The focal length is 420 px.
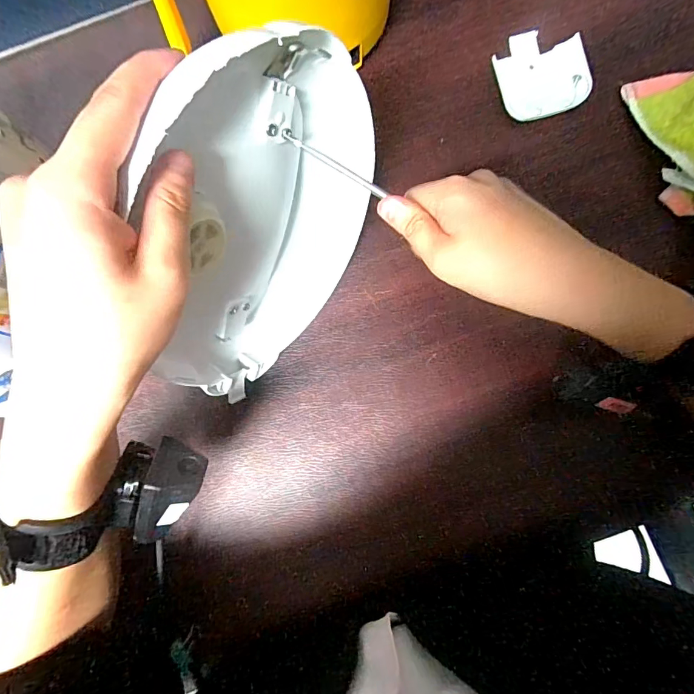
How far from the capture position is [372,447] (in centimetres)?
34.0

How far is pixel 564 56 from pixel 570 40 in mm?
13

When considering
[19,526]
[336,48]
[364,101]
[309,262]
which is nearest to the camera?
[19,526]

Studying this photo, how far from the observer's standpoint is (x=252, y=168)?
0.788ft

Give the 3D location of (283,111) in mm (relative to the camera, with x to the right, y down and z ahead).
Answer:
(-36, -133, 235)

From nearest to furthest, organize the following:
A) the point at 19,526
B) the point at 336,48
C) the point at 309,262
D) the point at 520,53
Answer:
the point at 19,526, the point at 336,48, the point at 309,262, the point at 520,53

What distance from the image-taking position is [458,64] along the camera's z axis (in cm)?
38.6

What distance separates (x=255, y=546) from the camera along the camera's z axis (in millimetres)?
344

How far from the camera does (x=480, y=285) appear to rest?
0.24 meters

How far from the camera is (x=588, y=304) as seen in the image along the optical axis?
0.24 meters

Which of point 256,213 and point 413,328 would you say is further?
point 413,328

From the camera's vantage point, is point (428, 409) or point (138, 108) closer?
point (138, 108)

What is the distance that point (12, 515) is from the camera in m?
0.19

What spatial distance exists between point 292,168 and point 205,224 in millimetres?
105

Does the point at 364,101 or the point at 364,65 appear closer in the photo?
the point at 364,101

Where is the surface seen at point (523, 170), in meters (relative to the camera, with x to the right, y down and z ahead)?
(0.160, -0.161, 0.378)

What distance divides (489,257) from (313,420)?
19.2 centimetres

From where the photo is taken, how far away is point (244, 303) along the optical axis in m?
0.30

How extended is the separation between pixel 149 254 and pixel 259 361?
17.5 cm

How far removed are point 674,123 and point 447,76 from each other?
20.2 centimetres

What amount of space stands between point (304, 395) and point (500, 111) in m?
0.31

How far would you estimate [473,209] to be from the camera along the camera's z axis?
0.23 metres

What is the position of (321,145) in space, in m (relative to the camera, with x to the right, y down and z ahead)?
(-0.017, -0.138, 0.285)
